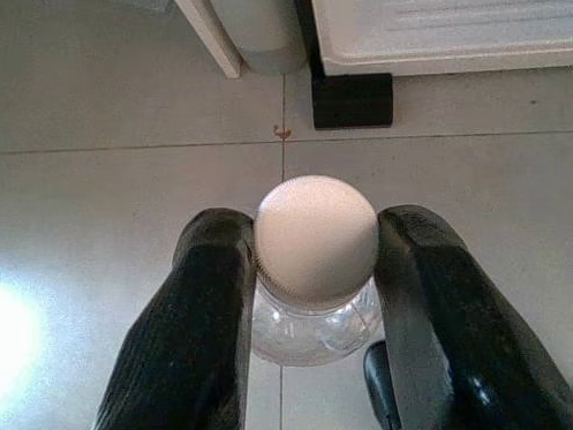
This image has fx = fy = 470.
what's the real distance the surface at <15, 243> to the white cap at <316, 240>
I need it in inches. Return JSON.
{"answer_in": 30.7}
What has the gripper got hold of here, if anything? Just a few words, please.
a clear container with a white lid
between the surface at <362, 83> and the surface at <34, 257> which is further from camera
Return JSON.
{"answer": "surface at <34, 257>"}
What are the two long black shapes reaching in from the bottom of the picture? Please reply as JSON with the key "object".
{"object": "gripper fingers"}
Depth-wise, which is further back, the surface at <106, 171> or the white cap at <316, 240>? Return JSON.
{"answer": "surface at <106, 171>"}
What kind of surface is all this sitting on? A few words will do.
a pale tiled floor
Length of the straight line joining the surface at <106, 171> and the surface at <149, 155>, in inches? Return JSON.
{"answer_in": 2.9}
